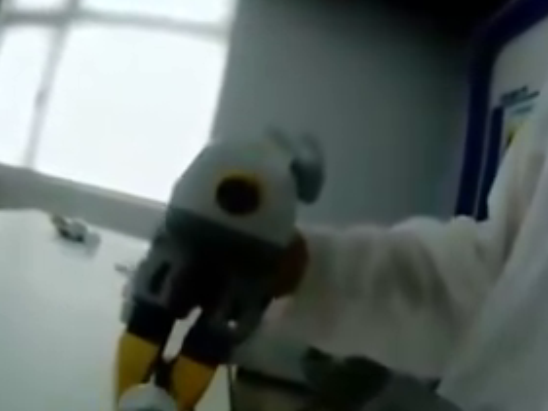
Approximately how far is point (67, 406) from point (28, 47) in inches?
105.38

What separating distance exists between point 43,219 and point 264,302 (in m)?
1.80

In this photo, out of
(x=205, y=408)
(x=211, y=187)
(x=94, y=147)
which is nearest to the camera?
(x=211, y=187)

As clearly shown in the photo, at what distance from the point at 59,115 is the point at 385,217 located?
6.955 feet

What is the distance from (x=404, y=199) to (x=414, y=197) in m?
0.07

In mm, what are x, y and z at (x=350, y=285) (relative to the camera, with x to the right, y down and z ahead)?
(66, 65, 342)

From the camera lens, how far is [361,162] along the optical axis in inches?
96.24

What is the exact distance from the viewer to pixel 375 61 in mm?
2444

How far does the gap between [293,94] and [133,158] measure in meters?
1.04

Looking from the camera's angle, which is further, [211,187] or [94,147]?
[94,147]

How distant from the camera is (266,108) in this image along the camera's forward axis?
240.5 centimetres

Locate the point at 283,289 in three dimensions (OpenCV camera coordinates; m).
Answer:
(0.009, 0.065, 0.324)

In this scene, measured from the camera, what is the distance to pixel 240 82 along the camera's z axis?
7.844 feet

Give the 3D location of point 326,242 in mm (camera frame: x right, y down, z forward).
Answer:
(44, 29, 339)

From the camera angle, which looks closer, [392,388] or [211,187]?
[211,187]

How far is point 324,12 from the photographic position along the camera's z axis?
241.7cm

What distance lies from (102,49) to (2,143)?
3.040ft

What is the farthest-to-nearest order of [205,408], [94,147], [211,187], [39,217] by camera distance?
[94,147] → [39,217] → [205,408] → [211,187]

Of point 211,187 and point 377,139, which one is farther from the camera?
point 377,139

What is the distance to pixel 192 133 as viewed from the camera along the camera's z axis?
2.40m

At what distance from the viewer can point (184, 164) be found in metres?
2.41

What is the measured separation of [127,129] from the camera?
2373 millimetres

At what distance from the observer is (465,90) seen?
8.188ft
